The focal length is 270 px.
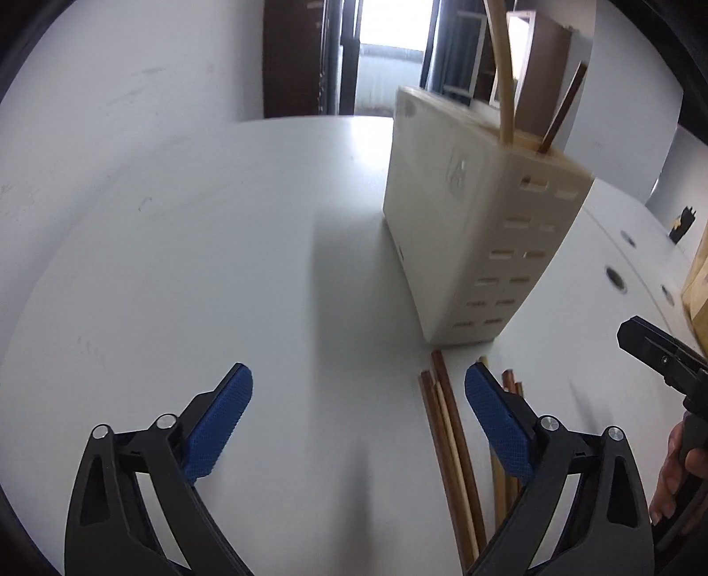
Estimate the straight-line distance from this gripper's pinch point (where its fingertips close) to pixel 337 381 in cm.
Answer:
5.2

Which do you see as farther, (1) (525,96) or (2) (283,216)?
(1) (525,96)

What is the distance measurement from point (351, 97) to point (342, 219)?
3029 millimetres

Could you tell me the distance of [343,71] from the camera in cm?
221.0

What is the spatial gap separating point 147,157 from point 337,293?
68.0 centimetres

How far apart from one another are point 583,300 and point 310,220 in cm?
34.1

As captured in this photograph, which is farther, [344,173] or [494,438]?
[344,173]

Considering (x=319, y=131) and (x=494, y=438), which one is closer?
(x=494, y=438)

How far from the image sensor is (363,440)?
0.497ft

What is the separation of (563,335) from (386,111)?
10.781ft

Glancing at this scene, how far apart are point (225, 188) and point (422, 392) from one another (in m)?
0.36

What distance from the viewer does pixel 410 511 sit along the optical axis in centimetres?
12.1

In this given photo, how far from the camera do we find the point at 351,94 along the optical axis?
7.991 feet

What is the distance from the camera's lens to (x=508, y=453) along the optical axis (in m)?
0.07

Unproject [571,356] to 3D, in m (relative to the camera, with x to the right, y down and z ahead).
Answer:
(0.204, 0.061, 0.195)

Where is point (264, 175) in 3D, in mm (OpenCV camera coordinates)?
(-138, -175, 362)

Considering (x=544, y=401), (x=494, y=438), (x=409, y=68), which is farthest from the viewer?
(x=409, y=68)

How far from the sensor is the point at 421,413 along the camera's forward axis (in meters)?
0.17

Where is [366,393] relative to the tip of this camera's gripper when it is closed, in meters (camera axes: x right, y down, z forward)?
(0.006, 0.031, 0.041)

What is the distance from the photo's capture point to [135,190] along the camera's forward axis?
1.167ft

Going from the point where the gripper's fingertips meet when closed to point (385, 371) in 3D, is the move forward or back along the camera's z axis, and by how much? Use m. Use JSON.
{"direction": "forward", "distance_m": 0.052}

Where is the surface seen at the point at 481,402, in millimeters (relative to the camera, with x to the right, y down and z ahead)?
(49, 43, 93)

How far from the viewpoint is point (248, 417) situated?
6.05 inches

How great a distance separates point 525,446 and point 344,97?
3.28 m

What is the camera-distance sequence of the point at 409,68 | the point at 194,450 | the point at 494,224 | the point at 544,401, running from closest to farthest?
the point at 194,450 < the point at 494,224 < the point at 544,401 < the point at 409,68

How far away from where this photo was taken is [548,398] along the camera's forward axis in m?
0.17

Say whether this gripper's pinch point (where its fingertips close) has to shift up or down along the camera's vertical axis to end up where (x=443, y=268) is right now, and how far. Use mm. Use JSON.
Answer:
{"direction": "up", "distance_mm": 51}
